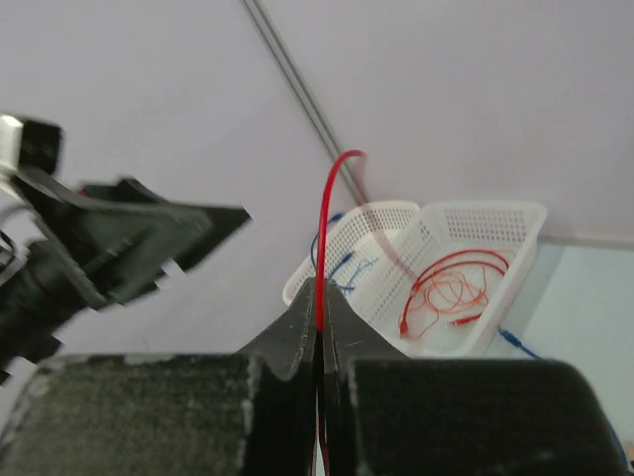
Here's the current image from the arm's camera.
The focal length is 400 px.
Q1. Find the depth of pixel 289,298.
Options: 252.6 centimetres | 89.6 centimetres | 150.4 centimetres
A1. 89.6 centimetres

Q2. 50 centimetres: is pixel 33,336 farther than that from the camera?
Options: No | Yes
A2. No

Q3. How far does the camera sit from pixel 309,159?
Options: 54.5 centimetres | 30.6 centimetres | 172.9 centimetres | 97.1 centimetres
A3. 97.1 centimetres

